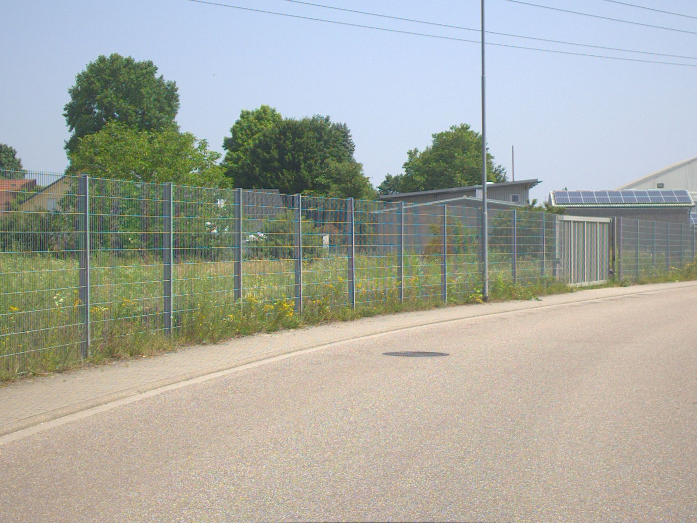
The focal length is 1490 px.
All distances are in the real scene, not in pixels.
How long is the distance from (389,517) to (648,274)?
133ft

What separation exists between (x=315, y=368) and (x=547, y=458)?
6.76 m

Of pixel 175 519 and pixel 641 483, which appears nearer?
pixel 175 519

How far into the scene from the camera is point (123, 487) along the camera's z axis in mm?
8874

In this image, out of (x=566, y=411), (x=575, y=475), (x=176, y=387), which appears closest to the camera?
(x=575, y=475)

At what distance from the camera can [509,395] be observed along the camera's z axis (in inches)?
568

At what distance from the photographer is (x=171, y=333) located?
60.4 ft

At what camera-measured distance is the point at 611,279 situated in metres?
43.7

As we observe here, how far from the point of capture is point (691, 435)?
457 inches

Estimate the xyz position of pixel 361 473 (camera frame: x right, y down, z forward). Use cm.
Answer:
(9, 134, 955)

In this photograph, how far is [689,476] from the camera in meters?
9.60

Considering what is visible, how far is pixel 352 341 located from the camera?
813 inches

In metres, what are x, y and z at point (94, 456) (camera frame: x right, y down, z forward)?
(-1.72, 1.31, 10.17)

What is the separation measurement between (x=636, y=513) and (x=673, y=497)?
69 centimetres

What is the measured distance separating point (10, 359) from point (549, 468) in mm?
6680

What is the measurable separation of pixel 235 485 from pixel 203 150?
63431mm

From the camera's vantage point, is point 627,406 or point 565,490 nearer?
point 565,490

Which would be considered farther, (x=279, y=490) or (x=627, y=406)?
(x=627, y=406)

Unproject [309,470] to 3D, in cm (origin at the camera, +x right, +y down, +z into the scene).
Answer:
(-25, 132, 953)

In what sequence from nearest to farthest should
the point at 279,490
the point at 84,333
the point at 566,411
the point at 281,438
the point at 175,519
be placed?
the point at 175,519
the point at 279,490
the point at 281,438
the point at 566,411
the point at 84,333

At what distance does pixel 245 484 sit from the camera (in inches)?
356

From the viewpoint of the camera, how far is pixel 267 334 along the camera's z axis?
21297mm

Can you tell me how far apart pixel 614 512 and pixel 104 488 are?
116 inches
